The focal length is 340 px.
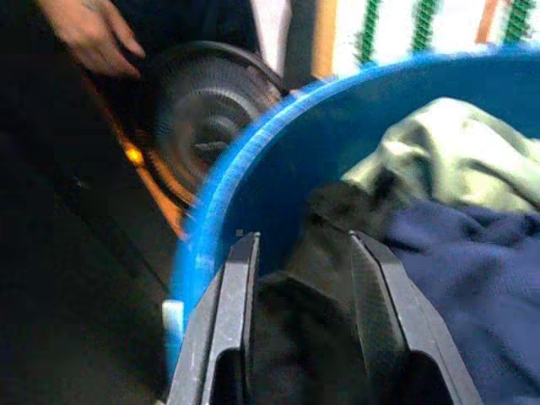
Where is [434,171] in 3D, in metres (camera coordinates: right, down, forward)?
(0.108, -0.017, 0.222)

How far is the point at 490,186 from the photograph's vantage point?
21.2 cm

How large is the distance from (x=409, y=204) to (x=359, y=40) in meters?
0.149

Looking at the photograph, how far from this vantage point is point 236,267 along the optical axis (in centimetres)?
8.4

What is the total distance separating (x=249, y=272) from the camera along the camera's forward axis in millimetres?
83

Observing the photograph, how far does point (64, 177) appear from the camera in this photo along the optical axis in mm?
518

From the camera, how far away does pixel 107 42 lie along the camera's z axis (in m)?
0.482

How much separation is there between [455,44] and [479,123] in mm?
67

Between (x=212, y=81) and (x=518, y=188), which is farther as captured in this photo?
(x=212, y=81)

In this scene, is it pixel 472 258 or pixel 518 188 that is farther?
pixel 518 188

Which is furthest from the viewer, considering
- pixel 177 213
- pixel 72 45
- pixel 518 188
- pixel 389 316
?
pixel 177 213

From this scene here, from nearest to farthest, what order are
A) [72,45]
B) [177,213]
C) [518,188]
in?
[518,188] → [72,45] → [177,213]

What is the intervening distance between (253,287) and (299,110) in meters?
0.168

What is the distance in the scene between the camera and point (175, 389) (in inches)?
2.40

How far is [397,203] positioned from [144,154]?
56.2 cm

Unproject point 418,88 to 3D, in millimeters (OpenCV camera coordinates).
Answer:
(106, -80, 245)

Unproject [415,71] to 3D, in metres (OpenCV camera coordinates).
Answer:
(0.102, -0.090, 0.239)

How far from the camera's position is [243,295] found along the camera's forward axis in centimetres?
7.6

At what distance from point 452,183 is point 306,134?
0.326 feet

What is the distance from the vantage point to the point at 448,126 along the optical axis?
22.9cm

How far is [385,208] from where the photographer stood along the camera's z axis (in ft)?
0.746

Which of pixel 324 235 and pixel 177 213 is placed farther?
pixel 177 213

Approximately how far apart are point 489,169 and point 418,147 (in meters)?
0.046
